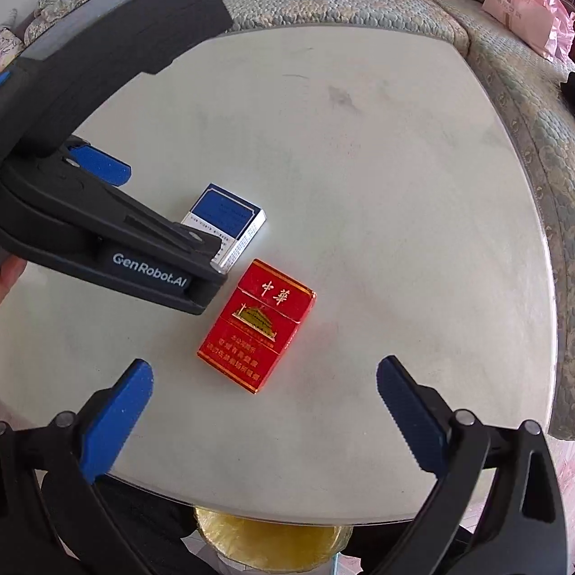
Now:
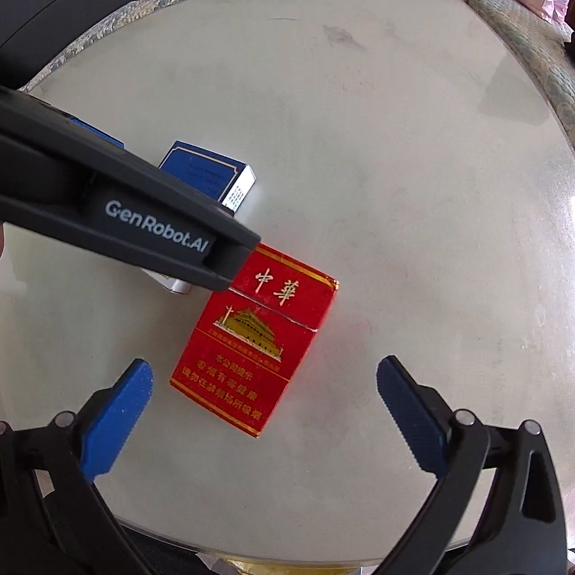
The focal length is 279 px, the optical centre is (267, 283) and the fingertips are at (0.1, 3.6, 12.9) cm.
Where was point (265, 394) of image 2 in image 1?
[263, 363]
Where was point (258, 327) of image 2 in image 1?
[262, 318]
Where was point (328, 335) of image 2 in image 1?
[307, 328]
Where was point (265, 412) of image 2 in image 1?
[261, 375]
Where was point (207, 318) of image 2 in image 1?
[228, 311]
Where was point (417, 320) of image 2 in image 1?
[372, 325]
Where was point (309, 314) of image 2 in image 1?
[295, 312]
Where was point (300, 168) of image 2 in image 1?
[298, 212]
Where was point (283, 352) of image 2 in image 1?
[276, 335]
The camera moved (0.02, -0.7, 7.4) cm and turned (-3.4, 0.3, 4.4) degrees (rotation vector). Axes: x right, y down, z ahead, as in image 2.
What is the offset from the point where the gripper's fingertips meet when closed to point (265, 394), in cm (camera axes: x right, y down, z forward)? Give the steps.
In image 1: (263, 363)
Lens distortion: too large to triangulate
Depth by eye ≈ 12.8 cm
Right of the camera ≈ -0.1 cm
Down from the camera ≈ 5.4 cm
Offset = (right, down, depth) - fingertips = (-0.1, 5.4, 12.8) - (0.1, 3.6, 12.9) = (-0.2, 1.8, -0.1) cm
Would the fingertips close on that exact spot? maybe
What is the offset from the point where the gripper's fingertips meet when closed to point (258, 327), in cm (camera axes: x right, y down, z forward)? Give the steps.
In image 1: (262, 318)
Lens distortion: small
With the camera's turn undone = (262, 318) rotated by (3.4, -0.3, -4.4) degrees = (263, 302)
Shift in y = 302 - 327 = -25 px
Pixels from centre = 302 - 283 = 19 px
Depth = (focal length * move down - pixels from centre * move ahead) / shift = (279 * (-0.7) - 19 * 7.4) / (-25) = (-195.3 - 140.6) / (-25) = -335.9 / (-25) = 13.4 cm
Right of the camera = (x - centre x) * depth / focal length = (258 - 267) * 13.4 / 279 = -0.4 cm
Down from the camera = (y - centre y) * depth / focal length = (327 - 283) * 13.4 / 279 = 2.1 cm
Offset = (right, down, depth) - fingertips = (-0.4, 2.1, 13.4) - (0.1, 3.6, 12.9) = (-0.5, -1.5, 0.5) cm
Would the fingertips close on that exact spot? maybe
